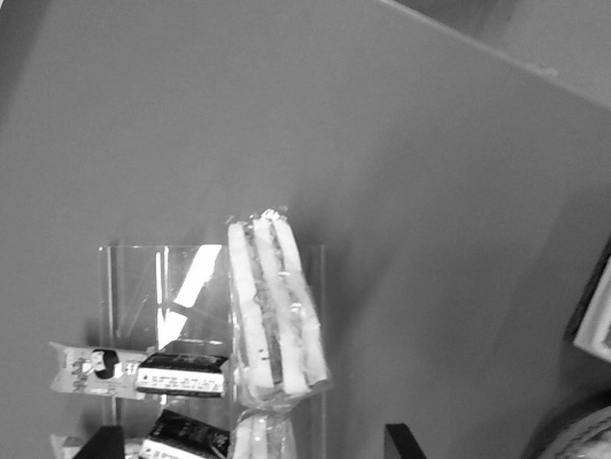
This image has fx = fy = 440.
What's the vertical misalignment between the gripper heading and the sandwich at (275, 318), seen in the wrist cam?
1.0 cm up.
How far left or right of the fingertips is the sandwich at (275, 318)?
0.2 cm to the right.
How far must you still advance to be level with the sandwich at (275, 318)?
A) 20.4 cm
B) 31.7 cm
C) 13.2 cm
C
